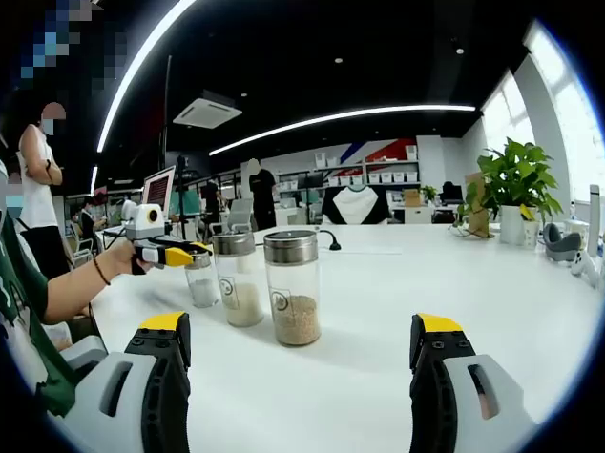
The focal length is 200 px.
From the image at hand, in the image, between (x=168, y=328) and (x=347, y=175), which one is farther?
(x=347, y=175)

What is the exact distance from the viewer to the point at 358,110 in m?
3.257

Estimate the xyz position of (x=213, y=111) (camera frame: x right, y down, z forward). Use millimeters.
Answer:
(-1419, -1850, 2610)

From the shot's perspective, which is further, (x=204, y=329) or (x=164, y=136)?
(x=164, y=136)

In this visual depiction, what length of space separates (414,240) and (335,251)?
313 mm

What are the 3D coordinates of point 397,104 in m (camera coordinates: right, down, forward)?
(1.900, -2.426, 3.146)

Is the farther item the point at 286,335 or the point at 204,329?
the point at 204,329

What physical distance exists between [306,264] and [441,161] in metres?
5.411

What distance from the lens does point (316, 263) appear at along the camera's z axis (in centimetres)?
20.0

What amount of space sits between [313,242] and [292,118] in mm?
4289

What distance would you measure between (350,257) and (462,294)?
12.74 inches

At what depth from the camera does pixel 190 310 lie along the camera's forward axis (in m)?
0.269

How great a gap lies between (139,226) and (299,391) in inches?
13.63

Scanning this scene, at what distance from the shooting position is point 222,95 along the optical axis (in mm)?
2438

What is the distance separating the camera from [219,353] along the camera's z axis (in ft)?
0.584

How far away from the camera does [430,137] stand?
4.020 m

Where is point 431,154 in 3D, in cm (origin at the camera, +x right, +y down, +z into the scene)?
(326.0, -179.4, 408.0)

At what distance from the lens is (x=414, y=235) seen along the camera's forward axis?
2.432 feet

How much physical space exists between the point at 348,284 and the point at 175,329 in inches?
12.62

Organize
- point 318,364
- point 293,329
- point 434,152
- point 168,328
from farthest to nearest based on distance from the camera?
1. point 434,152
2. point 293,329
3. point 318,364
4. point 168,328

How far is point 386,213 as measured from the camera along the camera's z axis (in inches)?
49.47

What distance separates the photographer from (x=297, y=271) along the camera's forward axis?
18.6 cm

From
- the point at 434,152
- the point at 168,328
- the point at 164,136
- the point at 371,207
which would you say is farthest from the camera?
the point at 434,152
